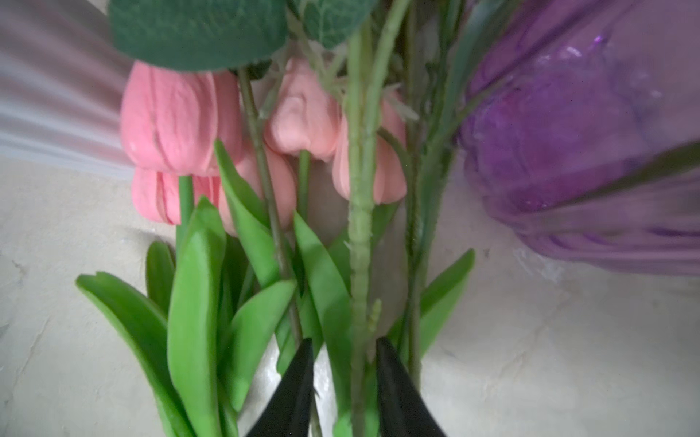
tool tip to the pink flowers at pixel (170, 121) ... 9.7 centimeters
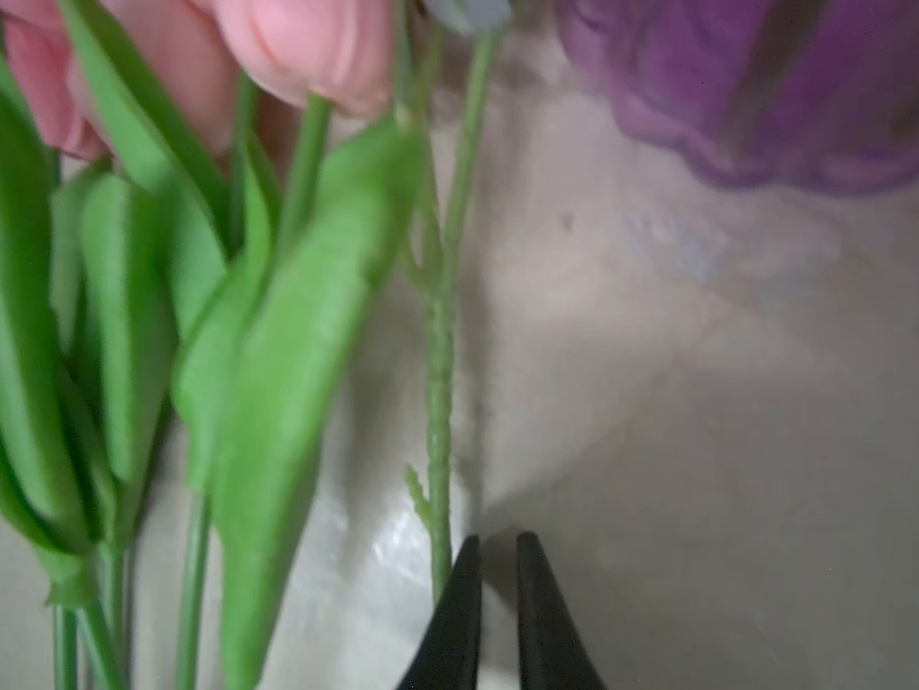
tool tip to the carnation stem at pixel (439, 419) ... 3.6 centimeters
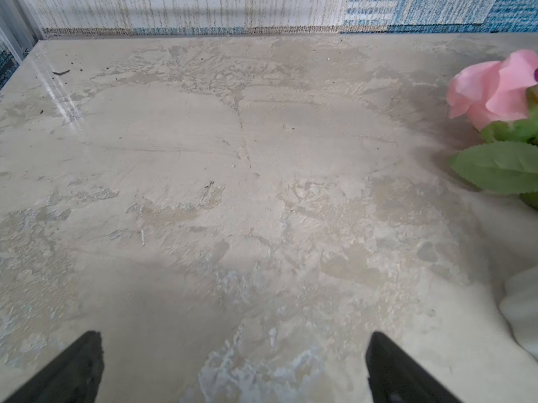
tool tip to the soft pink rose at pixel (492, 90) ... 22.3 centimeters
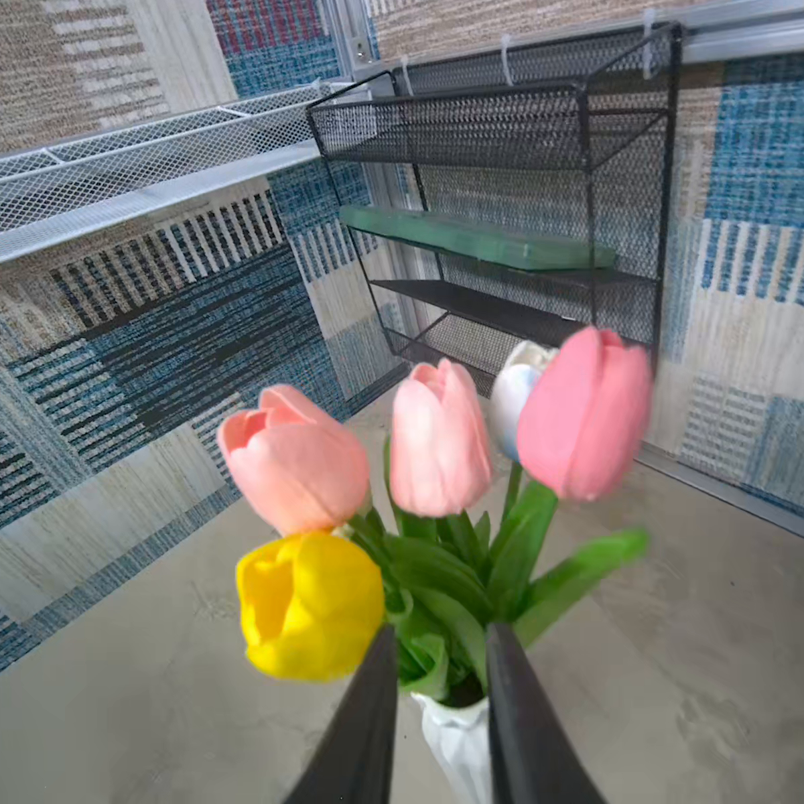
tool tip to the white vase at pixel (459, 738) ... 16.0 centimeters
